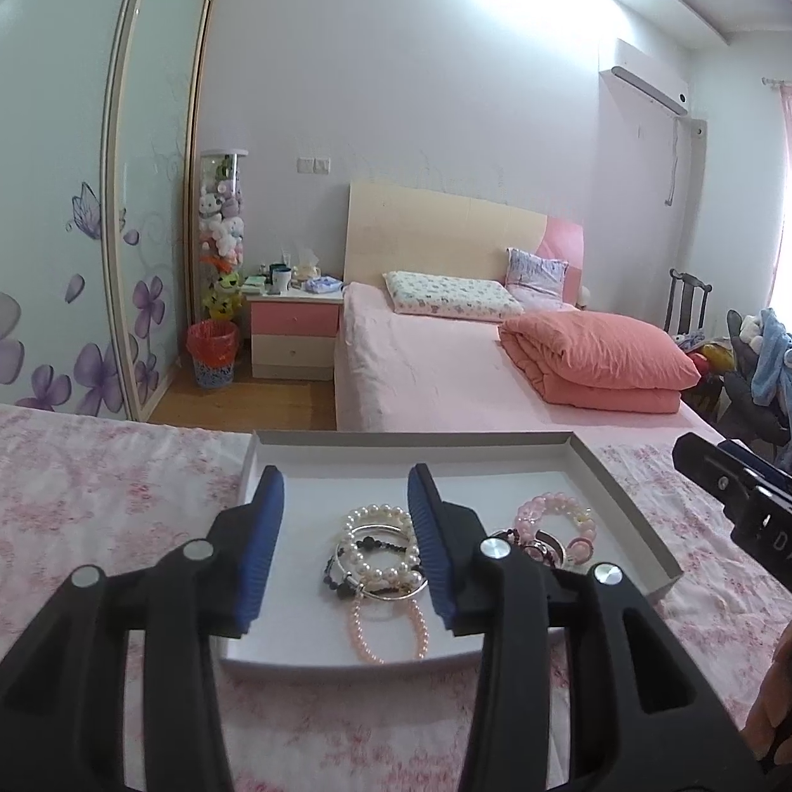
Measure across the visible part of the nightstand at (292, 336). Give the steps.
Actual size ≈ 45.9 cm
Endpoints: (291, 378), (294, 288)
Size in pixels = √((294 − 291)² + (378 − 288)²) = 90 px
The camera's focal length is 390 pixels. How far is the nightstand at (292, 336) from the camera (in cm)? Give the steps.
Depth = focal length × actual size ÷ size in pixels = 390 × 45.9 ÷ 90 = 198.9 cm
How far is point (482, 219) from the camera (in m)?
1.959
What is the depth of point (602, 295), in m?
2.264
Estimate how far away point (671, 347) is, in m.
1.056
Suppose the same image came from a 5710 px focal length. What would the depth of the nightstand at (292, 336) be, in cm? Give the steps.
Depth = focal length × actual size ÷ size in pixels = 5710 × 45.9 ÷ 90 = 2912.1 cm
